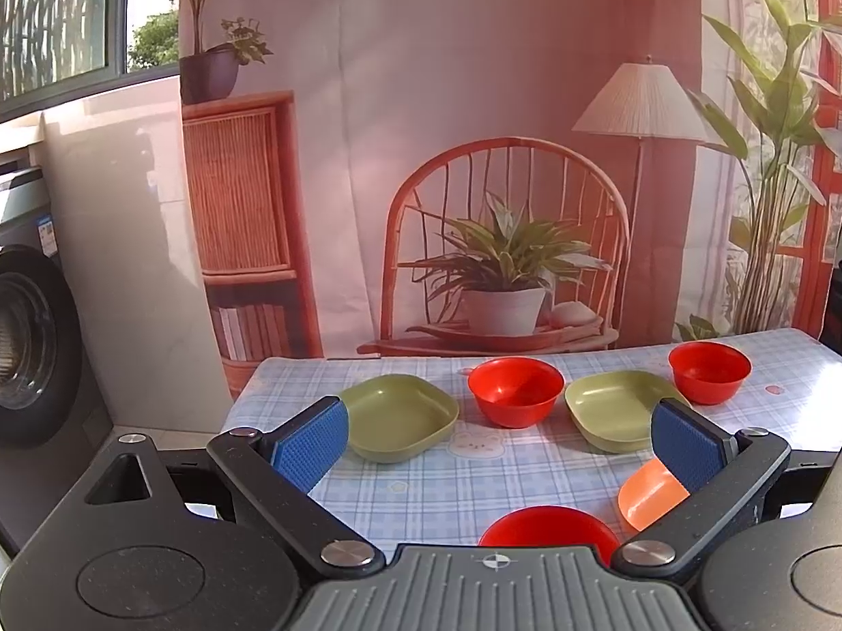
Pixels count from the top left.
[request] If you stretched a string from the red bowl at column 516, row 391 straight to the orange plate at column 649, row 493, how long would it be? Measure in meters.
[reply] Somewhere around 0.241 m.
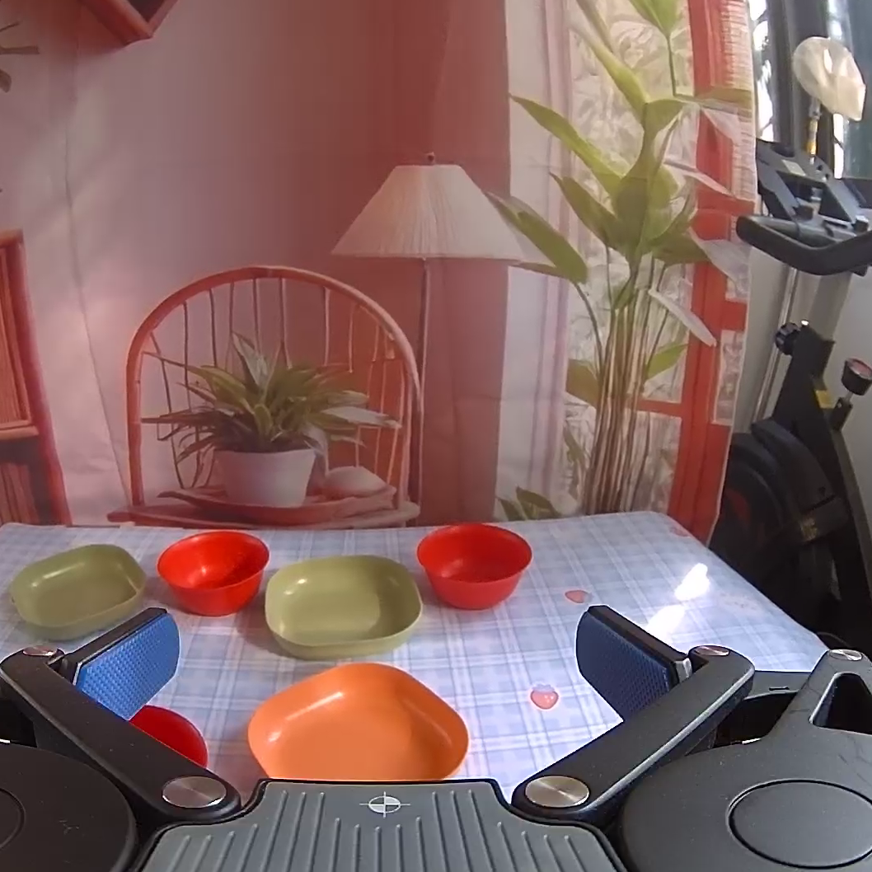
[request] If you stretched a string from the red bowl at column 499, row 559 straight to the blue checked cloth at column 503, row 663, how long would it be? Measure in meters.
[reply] Somewhere around 0.140 m.
